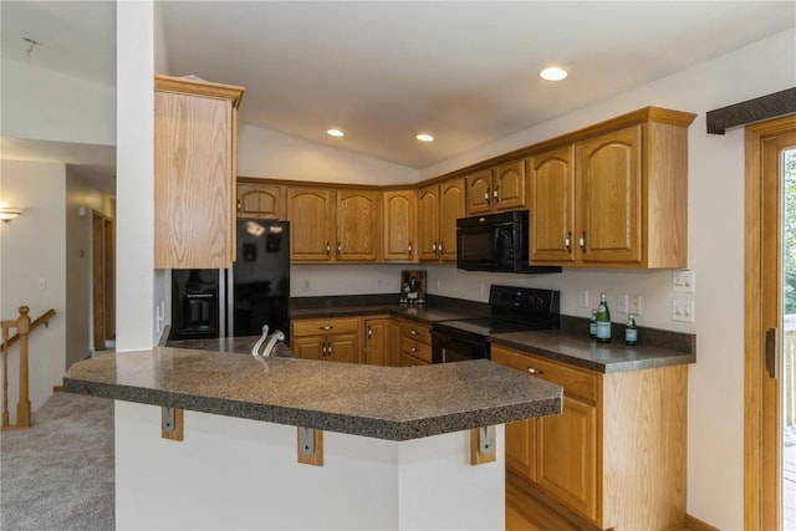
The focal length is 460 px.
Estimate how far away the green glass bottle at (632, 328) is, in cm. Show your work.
Edges: (631, 314), (631, 345)
Real size ≈ 17.8 cm
Size in pixels = 345 − 314 = 31 px
Distance = focal length × real size / size in pixels = 460 × 17.8 / 31 = 264.1 cm
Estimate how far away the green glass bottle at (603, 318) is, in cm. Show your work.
Edges: (603, 293), (603, 342)
Real size ≈ 28.3 cm
Size in pixels = 342 − 293 = 49 px
Distance = focal length × real size / size in pixels = 460 × 28.3 / 49 = 265.7 cm
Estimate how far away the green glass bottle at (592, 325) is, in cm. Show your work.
Edges: (593, 309), (592, 338)
Real size ≈ 17.5 cm
Size in pixels = √((593 − 592)² + (338 − 309)²) = 29 px
Distance = focal length × real size / size in pixels = 460 × 17.5 / 29 = 277.6 cm
